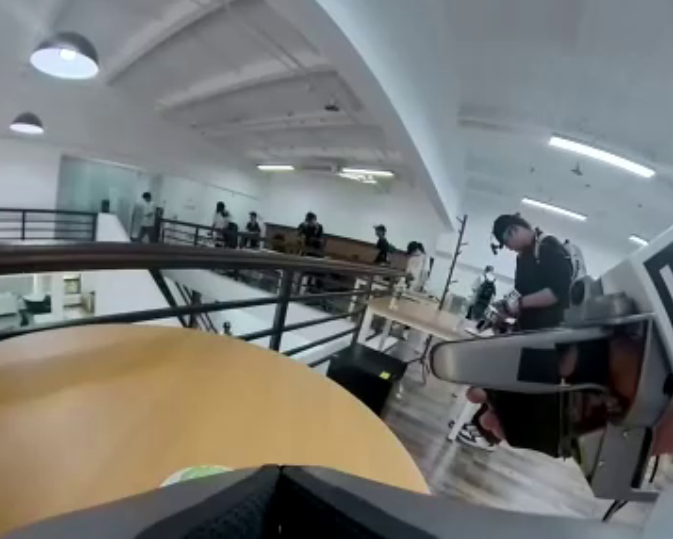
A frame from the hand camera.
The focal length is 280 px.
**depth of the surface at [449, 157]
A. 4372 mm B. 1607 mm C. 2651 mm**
A

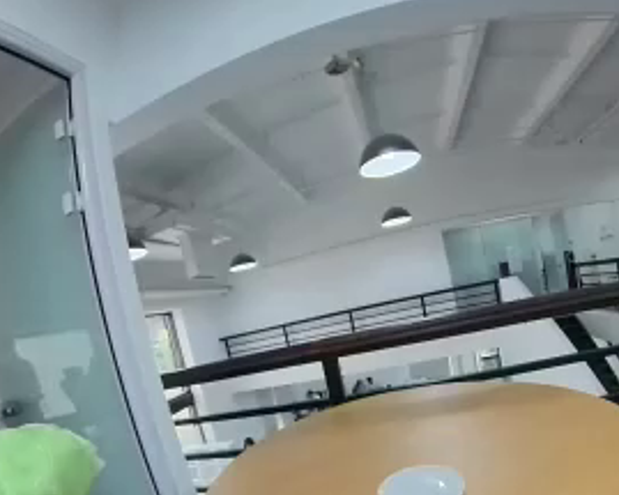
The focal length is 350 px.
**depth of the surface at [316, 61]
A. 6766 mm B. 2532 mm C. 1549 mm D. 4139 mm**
C

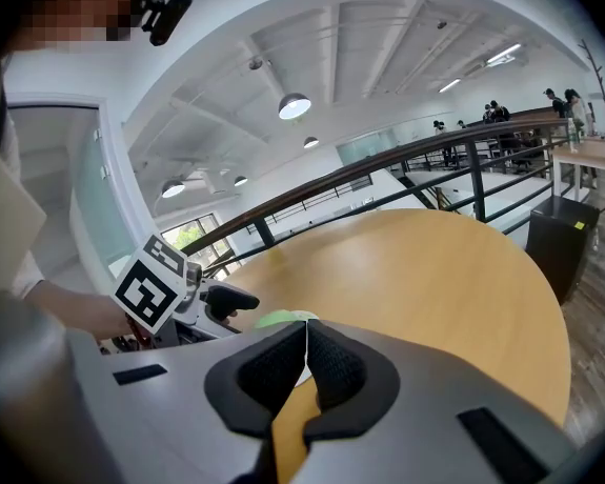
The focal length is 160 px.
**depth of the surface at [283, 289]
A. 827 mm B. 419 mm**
B

